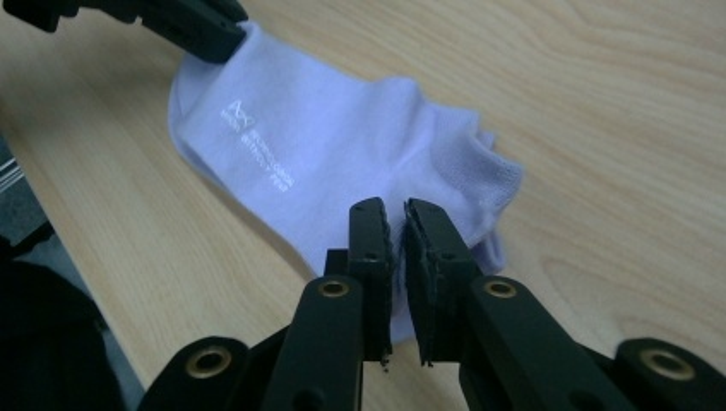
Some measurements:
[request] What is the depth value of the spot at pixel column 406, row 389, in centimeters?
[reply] Roughly 12.0 centimeters from the viewpoint.
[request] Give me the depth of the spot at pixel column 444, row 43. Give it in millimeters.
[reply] Maybe 188 millimeters.
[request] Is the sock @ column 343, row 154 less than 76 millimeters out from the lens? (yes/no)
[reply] No
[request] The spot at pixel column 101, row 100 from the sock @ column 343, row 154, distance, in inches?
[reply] Around 6.2 inches.
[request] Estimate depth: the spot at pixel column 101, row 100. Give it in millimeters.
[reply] 208 millimeters from the camera.
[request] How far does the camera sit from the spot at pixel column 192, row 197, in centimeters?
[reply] It's roughly 16.8 centimeters from the lens.
